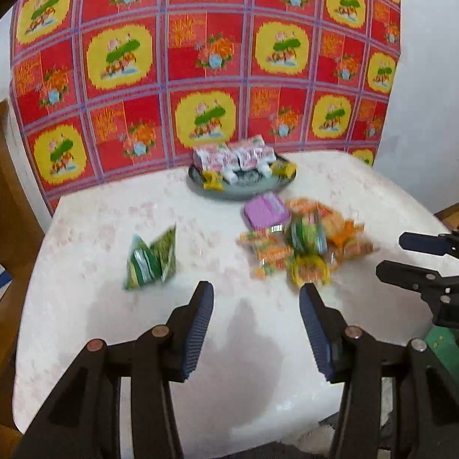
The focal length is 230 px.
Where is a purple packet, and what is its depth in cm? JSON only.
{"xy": [265, 212], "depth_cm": 27.6}
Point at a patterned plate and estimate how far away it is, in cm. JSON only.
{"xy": [250, 185], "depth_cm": 35.1}
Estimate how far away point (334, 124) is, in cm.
49.0
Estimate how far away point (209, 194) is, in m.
0.34
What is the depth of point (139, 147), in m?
0.36
